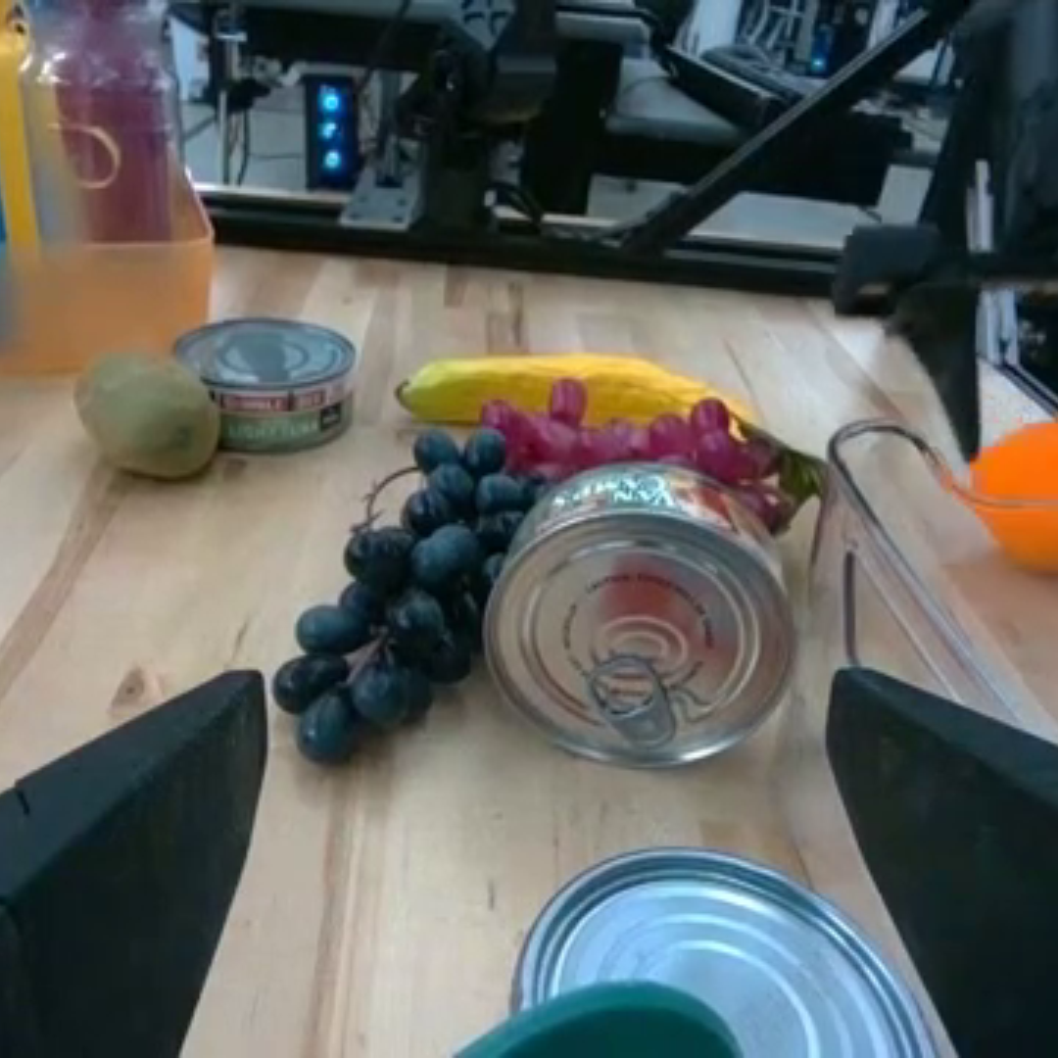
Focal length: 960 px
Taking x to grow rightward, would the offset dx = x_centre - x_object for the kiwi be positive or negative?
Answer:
positive
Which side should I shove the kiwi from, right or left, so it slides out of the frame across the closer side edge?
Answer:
right
